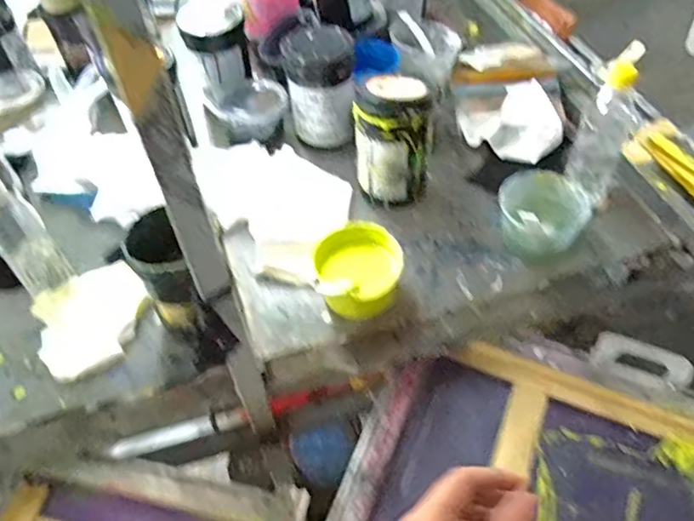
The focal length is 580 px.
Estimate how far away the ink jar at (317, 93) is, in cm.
95.2
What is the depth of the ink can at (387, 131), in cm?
84.5
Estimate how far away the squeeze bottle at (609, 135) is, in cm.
80.4
